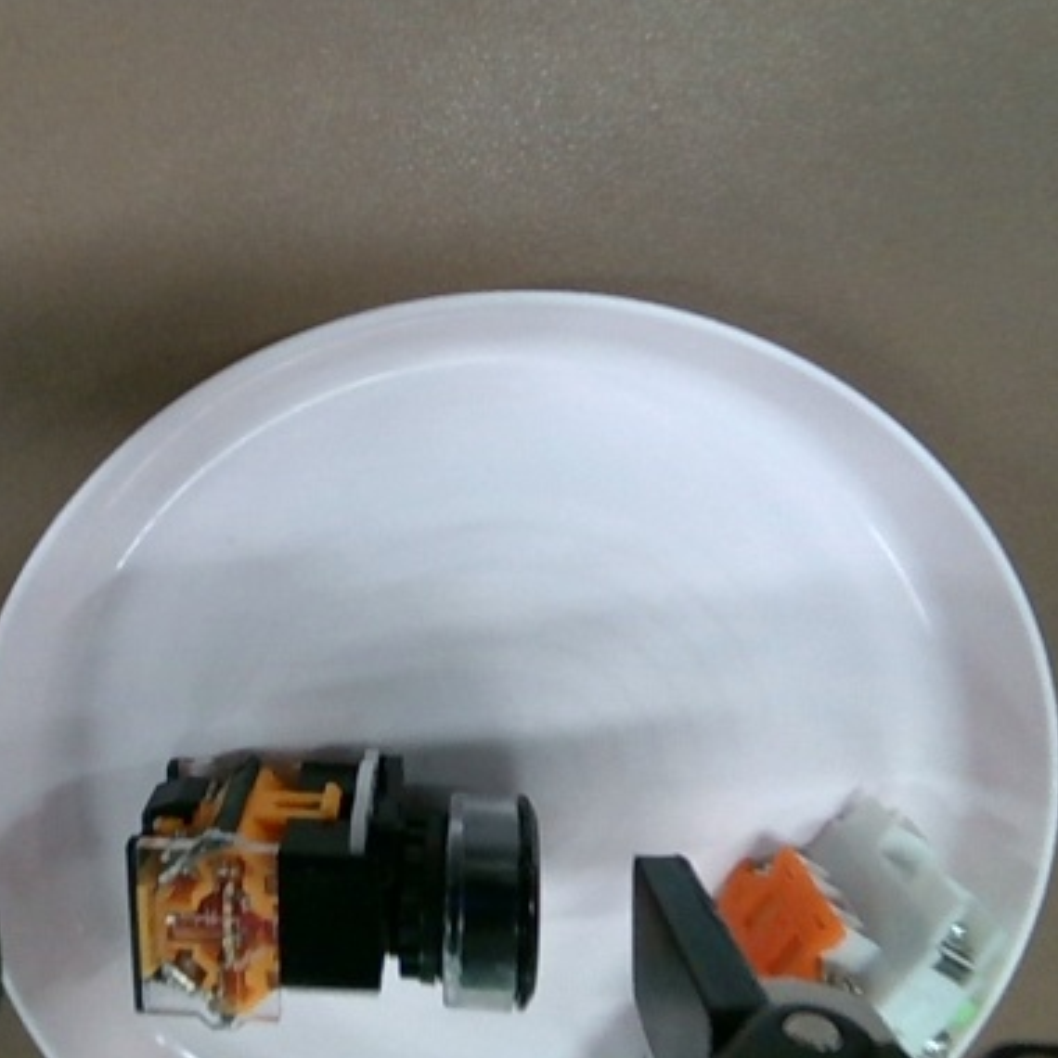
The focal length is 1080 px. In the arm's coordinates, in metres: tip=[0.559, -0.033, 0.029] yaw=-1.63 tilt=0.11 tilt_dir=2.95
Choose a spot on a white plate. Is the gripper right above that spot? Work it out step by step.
White plate: pixel (586, 552)
Going straight down, the gripper lands at: (318, 840)
Error right in the image ≈ 0.046 m
Error up in the image ≈ 0.042 m
Image right, in the arm's axes = (cos(yaw), sin(yaw)) = (cos(-1.63), sin(-1.63)) = (-0.059, -0.998)
Image up, in the arm's axes = (-sin(yaw), cos(yaw)) = (0.998, -0.059)
Move = error right × image right + error up × image up = 0.046 × (-0.059, -0.998) + 0.042 × (0.998, -0.059) = (0.039, -0.048) m
Target = tip + move = (0.559, -0.033) + (0.039, -0.048) = (0.598, -0.081) m
Distance to move = √(0.039² + (-0.048)²) = 0.062 m
Lined up (within 0.02 m)? 0.062 ≥ 0.02, so no
